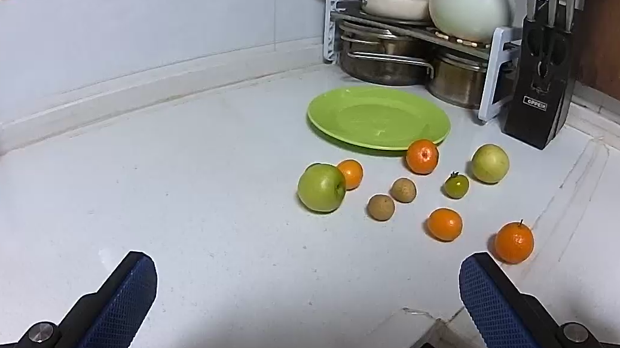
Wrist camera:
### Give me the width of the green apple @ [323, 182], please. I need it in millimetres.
around 49 mm

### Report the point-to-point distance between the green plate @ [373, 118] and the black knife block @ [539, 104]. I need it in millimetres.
around 278 mm

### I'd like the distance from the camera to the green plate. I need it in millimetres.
around 579 mm

